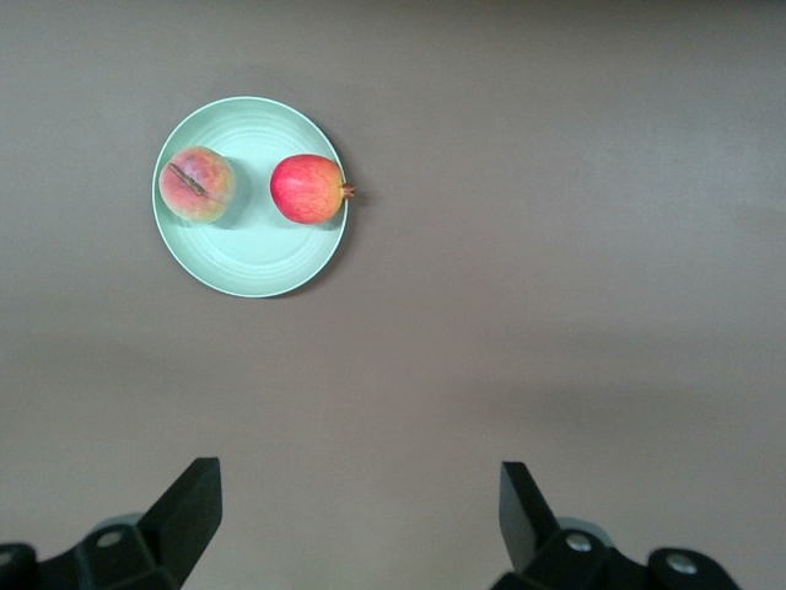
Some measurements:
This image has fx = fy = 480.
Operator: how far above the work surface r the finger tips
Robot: 0.425 m
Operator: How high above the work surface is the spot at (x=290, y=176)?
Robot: 0.075 m
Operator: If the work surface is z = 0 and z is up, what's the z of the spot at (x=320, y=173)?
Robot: 0.069 m
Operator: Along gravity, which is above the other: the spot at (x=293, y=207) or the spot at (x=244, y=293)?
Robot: the spot at (x=293, y=207)
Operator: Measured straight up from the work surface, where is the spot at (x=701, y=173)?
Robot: 0.000 m
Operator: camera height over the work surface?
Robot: 0.577 m
